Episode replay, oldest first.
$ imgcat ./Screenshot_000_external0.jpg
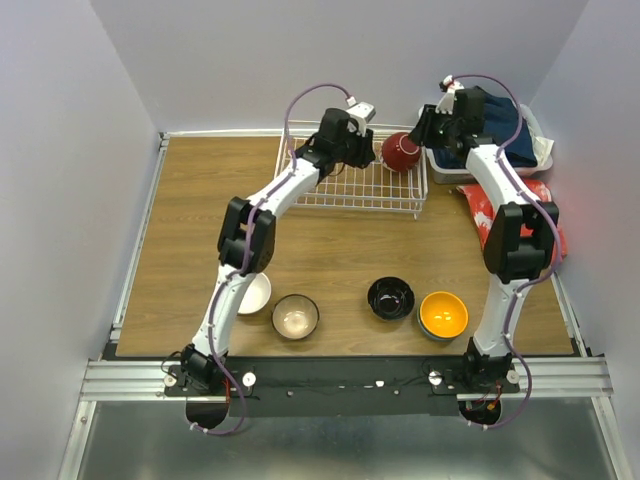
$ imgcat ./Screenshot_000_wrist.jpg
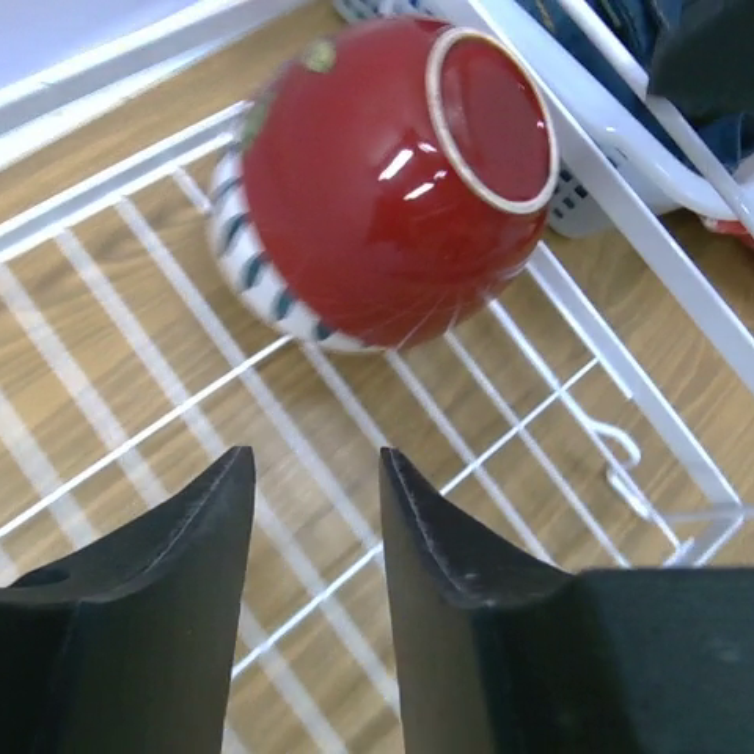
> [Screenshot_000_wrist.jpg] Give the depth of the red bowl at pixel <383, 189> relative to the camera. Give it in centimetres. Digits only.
17.6
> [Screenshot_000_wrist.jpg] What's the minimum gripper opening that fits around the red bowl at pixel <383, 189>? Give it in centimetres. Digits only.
11.9
